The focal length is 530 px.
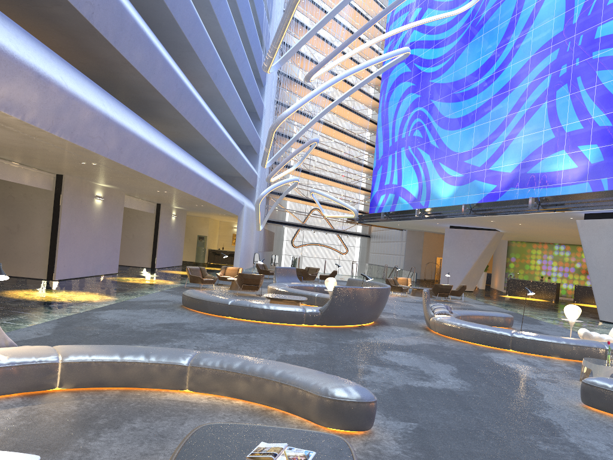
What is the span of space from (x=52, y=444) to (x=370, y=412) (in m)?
2.82

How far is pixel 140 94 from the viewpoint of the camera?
19.0 metres

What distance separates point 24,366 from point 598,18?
24.2 meters

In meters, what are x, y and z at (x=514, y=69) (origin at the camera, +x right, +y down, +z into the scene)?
(10.36, -8.88, 26.42)

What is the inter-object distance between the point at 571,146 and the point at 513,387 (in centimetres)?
1772

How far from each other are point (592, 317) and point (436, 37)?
20.9m

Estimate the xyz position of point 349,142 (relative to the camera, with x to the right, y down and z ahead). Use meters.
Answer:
(4.77, -11.80, 59.15)

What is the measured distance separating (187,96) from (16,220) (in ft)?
22.5

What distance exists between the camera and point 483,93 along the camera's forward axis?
28.8 m

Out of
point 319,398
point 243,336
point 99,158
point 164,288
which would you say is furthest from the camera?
point 164,288

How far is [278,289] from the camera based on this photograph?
17516 mm

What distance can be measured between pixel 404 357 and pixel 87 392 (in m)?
5.56

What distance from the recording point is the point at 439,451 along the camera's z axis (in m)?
4.92

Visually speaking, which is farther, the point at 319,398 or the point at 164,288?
the point at 164,288

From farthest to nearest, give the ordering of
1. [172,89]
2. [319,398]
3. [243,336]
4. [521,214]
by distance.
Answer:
[521,214], [172,89], [243,336], [319,398]

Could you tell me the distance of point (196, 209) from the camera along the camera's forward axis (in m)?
30.5

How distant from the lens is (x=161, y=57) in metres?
14.7

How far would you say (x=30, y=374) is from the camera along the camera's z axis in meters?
5.41

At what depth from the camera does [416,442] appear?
511 cm

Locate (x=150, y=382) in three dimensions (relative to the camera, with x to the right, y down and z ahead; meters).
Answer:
(-1.75, 1.50, 5.94)

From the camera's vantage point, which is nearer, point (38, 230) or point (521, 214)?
point (38, 230)

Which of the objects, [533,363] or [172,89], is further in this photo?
[172,89]

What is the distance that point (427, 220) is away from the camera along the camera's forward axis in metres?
33.5
